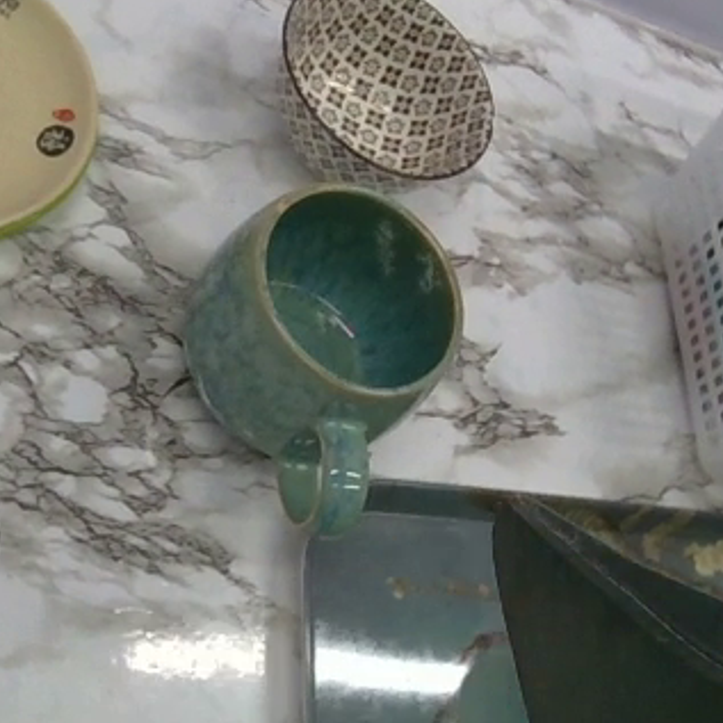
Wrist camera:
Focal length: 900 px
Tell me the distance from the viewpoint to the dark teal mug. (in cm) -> 42.1 cm
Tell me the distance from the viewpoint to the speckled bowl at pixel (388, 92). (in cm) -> 48.1 cm
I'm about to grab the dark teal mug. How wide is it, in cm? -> 9.7 cm
